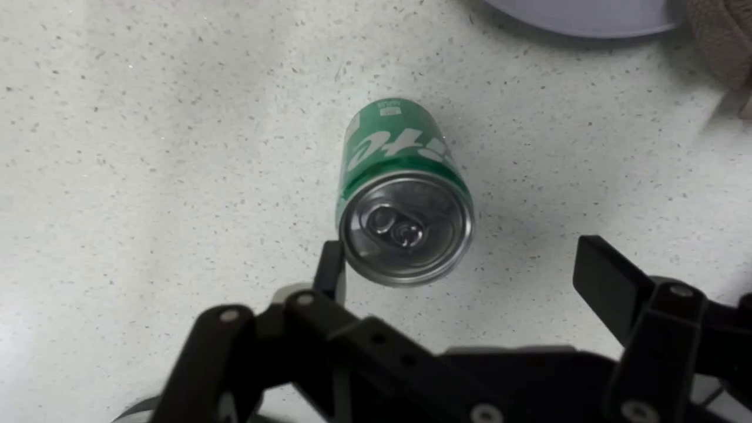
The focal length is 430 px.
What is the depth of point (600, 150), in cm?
27.1
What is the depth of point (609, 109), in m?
0.258
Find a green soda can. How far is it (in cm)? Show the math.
Location: (406, 188)
Edges: (335, 216), (458, 171)
Apparent size = sqrt((458 - 335)^2 + (216 - 171)^2) = 131 px
Physical size ≈ 5.0 cm
Distance from the camera = focal length * physical size / apparent size = 430 * 5.0 / 131 = 16.4 cm
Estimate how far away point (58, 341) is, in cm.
31.8
